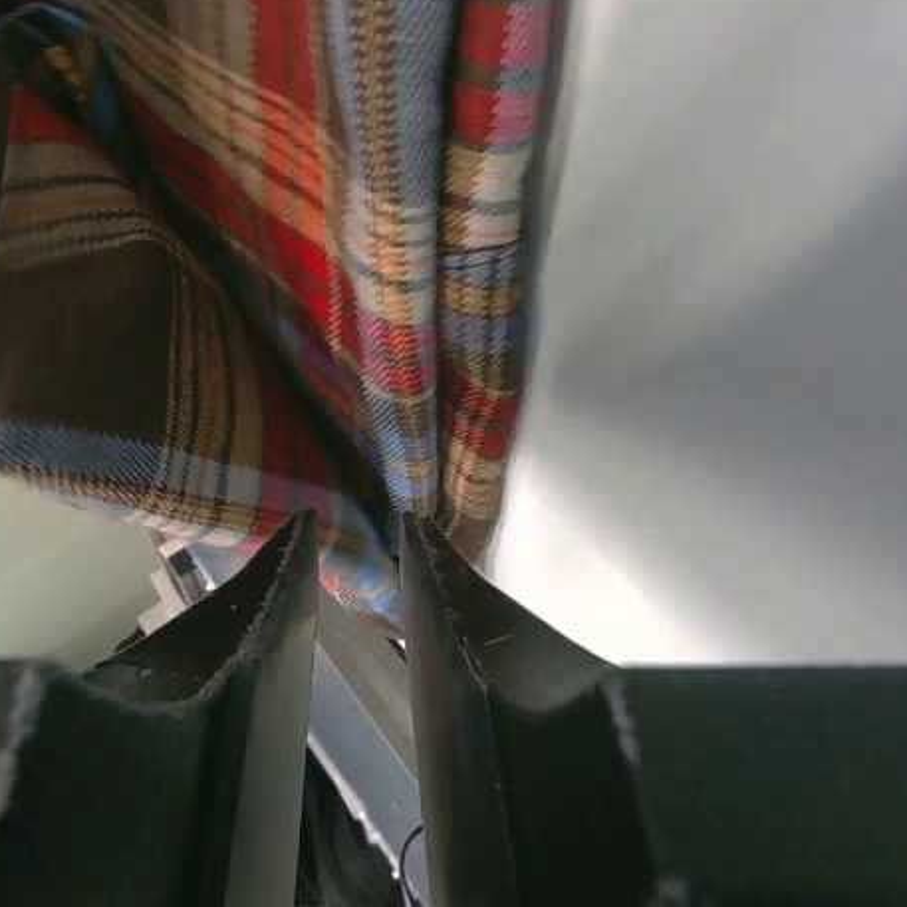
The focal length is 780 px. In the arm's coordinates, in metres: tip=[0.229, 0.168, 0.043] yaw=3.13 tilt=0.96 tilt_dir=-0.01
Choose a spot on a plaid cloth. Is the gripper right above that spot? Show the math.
Plaid cloth: pixel (209, 197)
Where the gripper would land: (400, 480)
Offset right in the picture ≈ -0.054 m
Offset up in the picture ≈ 0.036 m
Picture right, in the arm's axes = (cos(yaw), sin(yaw)) = (cos(3.13), sin(3.13)) = (-1.000, 0.012)
Picture up, in the arm's axes = (-sin(yaw), cos(yaw)) = (-0.012, -1.000)
Move = offset right * picture right + offset up * picture up = -0.054 * (-1.000, 0.012) + 0.036 * (-0.012, -1.000) = (0.054, -0.037) m
Goal = tip + move = (0.229, 0.168) + (0.054, -0.037) = (0.283, 0.131) m
Length of the move = sqrt(0.054^2 + (-0.037)^2) = 0.065 m
Lined up (within 0.02 m)? 0.065 >= 0.02, so no
